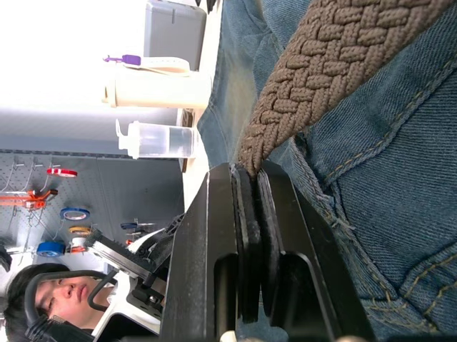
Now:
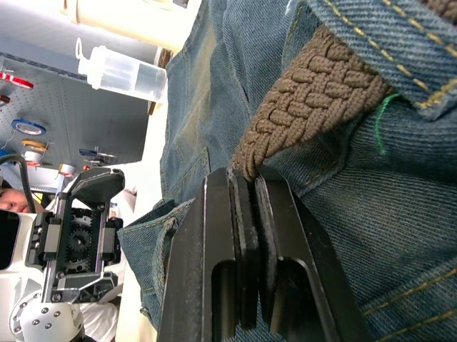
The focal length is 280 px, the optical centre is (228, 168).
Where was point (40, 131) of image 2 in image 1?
[85, 215]
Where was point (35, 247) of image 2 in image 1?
hidden
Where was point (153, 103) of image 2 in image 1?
[185, 160]
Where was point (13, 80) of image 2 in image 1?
[61, 172]
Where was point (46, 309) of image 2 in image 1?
out of view
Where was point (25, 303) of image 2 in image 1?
out of view
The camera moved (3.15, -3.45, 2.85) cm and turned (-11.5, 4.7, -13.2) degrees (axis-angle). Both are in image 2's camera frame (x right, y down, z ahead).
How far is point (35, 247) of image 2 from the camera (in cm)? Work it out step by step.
In image 1: hidden, so can't triangulate
Estimated depth ≈ 18.9 cm
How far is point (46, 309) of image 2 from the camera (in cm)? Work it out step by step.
In image 1: out of view, so can't triangulate
Estimated depth ≈ 25.4 cm
